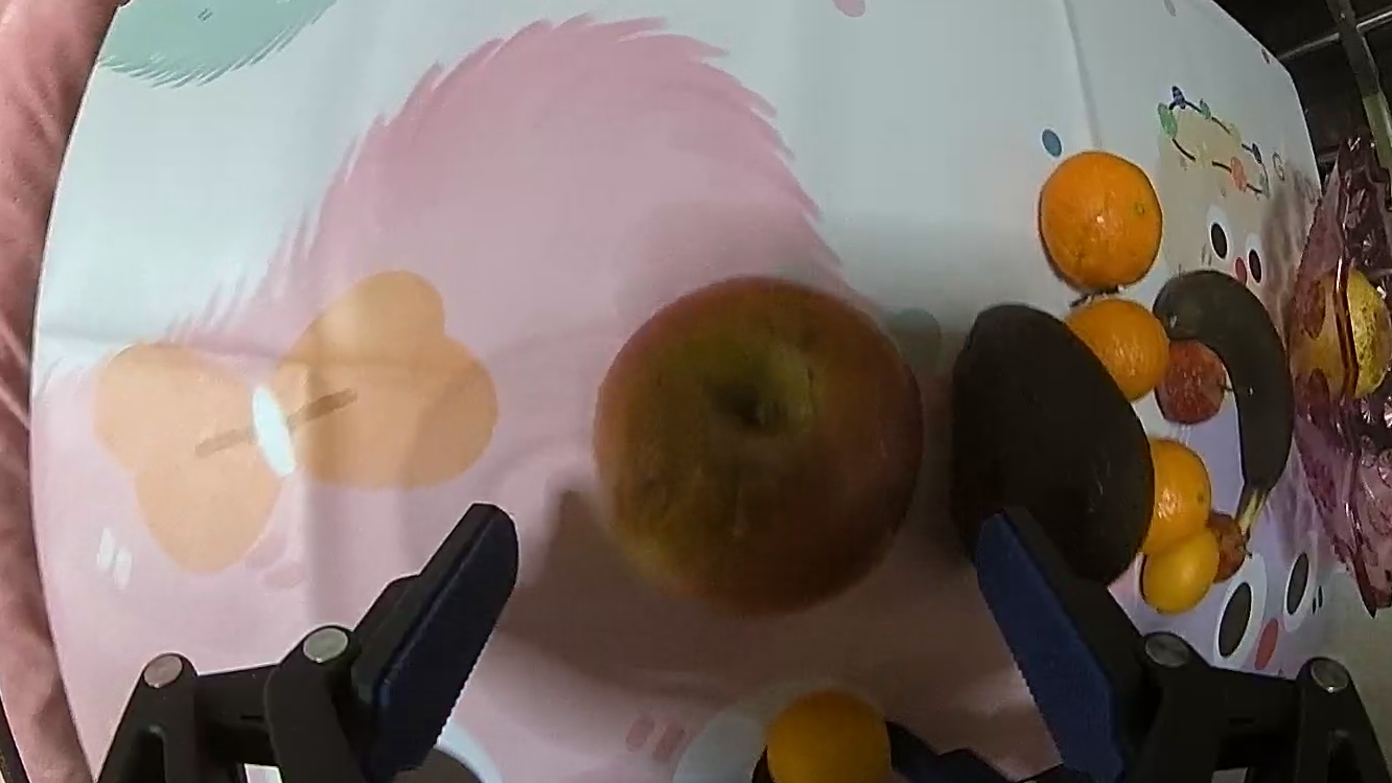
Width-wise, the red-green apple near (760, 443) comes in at 0.057 m.
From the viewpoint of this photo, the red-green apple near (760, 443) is 0.101 m away.
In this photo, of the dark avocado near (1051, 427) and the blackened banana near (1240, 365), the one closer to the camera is the dark avocado.
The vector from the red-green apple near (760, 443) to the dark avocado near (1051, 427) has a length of 0.078 m.
